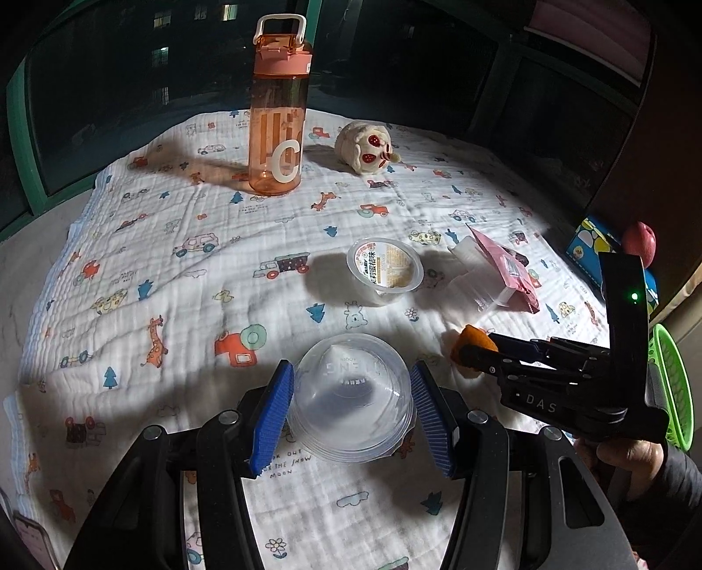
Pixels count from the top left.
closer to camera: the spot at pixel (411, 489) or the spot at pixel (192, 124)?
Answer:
That would be the spot at pixel (411, 489).
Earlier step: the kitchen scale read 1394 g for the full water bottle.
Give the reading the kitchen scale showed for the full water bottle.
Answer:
1394 g
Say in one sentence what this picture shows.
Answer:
A gripper with blue-padded jaws is positioned around a clear round plastic container on a table covered with a patterned white cloth, while a second, hand-held gripper reaches in from the right.
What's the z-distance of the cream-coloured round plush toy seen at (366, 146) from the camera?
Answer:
Roughly 359 millimetres.
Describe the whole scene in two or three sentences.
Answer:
A surface by dark windows is covered with a white cloth printed with vehicles, giraffes and trees. On it are an orange-pink water bottle, a small cream plush toy, a small cup with a printed lid, a pink and clear package, and a clear round container between two blue gripper pads. On the right, a person's hand holds a black gripper marked DAS beside a small orange object.
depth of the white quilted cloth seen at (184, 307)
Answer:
205 millimetres from the camera.
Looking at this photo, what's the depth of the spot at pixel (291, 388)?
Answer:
The camera is 119 millimetres from the spot at pixel (291, 388).
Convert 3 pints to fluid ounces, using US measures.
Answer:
48 fluid ounces
